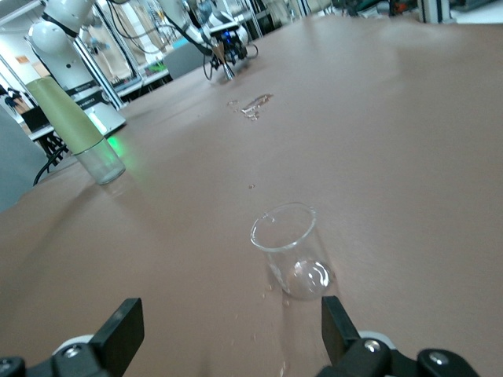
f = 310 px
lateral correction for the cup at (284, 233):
right
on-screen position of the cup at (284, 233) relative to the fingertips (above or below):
above
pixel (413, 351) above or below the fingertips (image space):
below
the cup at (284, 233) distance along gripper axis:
14.0 cm
